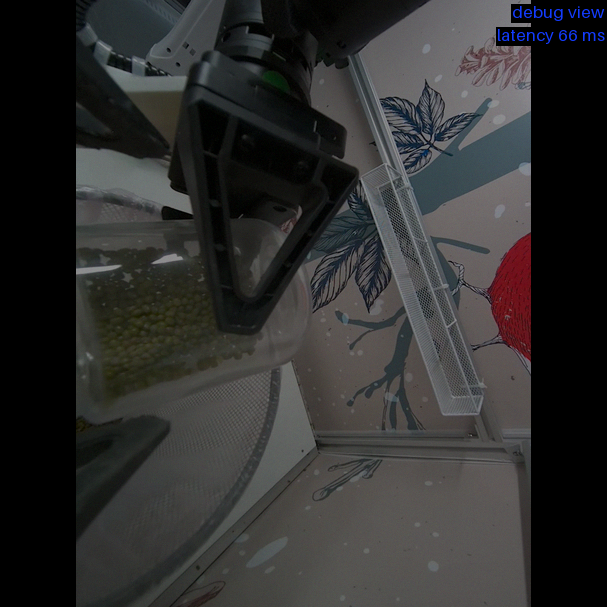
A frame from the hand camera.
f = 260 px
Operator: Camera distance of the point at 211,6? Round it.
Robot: 0.33 m
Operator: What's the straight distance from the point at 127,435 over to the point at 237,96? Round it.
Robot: 0.12 m
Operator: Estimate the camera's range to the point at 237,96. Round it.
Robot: 0.09 m
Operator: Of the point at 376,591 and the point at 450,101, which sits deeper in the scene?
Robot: The point at 450,101
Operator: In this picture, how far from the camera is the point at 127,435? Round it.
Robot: 0.09 m
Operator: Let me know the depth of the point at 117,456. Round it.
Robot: 0.08 m
